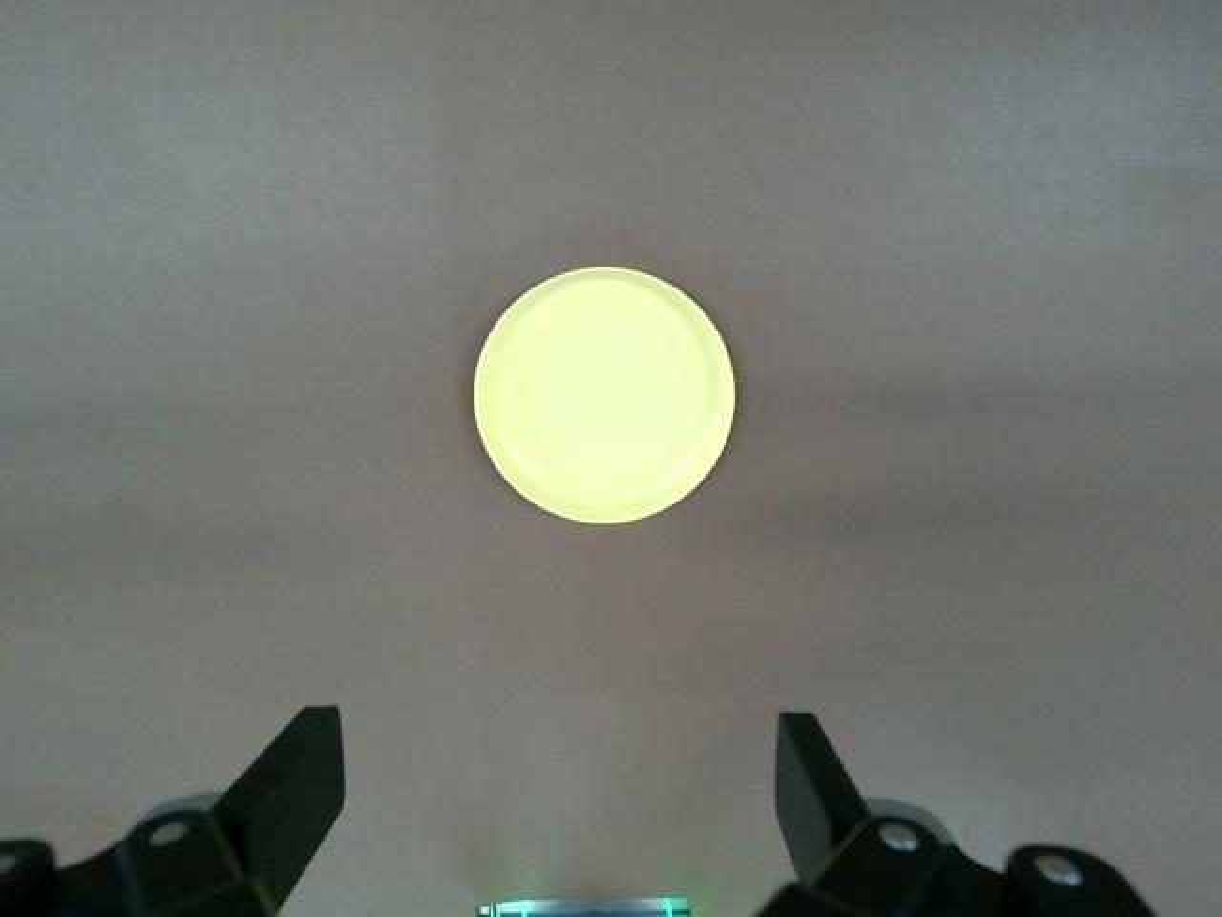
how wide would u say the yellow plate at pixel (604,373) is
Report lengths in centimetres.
About 18.6 cm
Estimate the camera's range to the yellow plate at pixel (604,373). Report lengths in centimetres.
About 53.6 cm
